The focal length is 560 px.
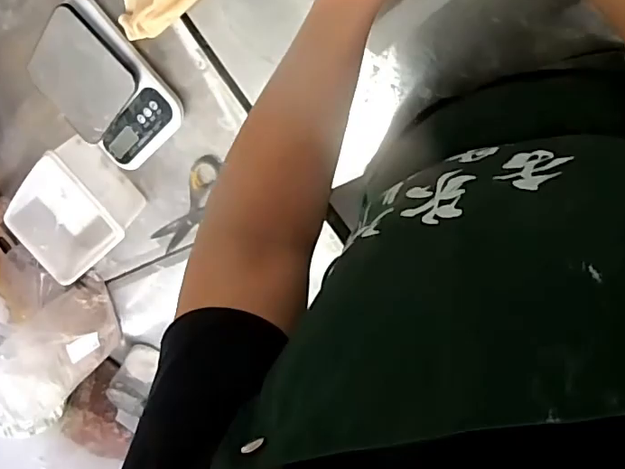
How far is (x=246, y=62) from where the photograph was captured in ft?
1.851

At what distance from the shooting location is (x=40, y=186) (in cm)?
78.5

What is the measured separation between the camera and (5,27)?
0.634 meters

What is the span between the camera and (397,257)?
0.885 feet

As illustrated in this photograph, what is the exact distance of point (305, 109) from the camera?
0.355 m

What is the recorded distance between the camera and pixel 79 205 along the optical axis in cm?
80.3

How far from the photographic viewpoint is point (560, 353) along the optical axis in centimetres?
18.2

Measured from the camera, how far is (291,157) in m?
0.356

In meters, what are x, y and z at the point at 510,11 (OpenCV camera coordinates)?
(0.177, -0.199, 0.448)

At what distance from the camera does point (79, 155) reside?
654 mm
